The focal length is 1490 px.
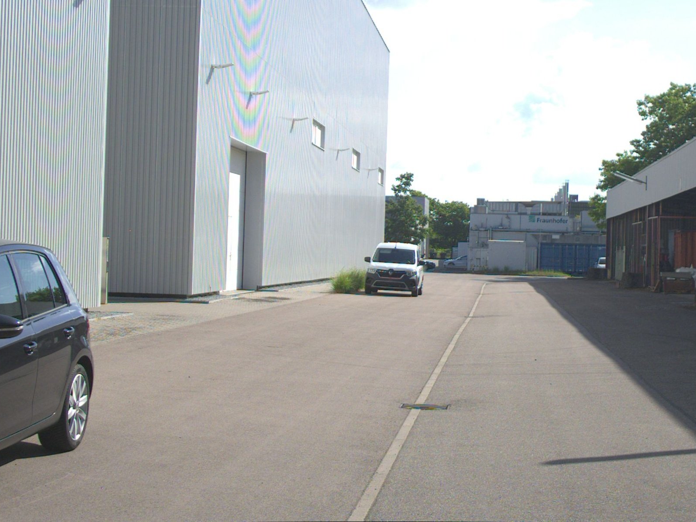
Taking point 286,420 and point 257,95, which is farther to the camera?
point 257,95

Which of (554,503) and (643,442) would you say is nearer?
(554,503)

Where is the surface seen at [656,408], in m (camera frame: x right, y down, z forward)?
(3.01, 1.43, 14.51)

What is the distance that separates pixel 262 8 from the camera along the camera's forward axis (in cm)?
4361

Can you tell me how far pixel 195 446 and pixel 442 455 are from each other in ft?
6.32

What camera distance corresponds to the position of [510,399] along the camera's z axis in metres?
15.9

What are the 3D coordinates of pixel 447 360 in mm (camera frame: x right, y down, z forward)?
(1454, 1441, 21748)

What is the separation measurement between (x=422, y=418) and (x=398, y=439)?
70.1 inches

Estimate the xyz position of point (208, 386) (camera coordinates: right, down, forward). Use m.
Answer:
(-1.50, 1.35, 16.10)

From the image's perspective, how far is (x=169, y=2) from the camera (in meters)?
37.0

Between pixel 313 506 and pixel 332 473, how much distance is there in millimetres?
1361

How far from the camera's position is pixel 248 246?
46.0 metres

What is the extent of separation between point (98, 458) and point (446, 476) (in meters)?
2.49

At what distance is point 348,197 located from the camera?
67650mm

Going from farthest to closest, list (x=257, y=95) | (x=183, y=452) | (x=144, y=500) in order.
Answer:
(x=257, y=95), (x=183, y=452), (x=144, y=500)

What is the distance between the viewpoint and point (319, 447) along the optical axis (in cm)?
1186

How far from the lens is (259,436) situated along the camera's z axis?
12.4m

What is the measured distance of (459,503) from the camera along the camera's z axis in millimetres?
9427

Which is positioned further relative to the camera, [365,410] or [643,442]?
[365,410]

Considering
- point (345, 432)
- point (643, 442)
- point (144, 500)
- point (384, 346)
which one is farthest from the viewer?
point (384, 346)

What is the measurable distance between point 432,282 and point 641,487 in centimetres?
4098

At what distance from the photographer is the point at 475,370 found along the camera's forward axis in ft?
65.0

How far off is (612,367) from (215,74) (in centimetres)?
1981
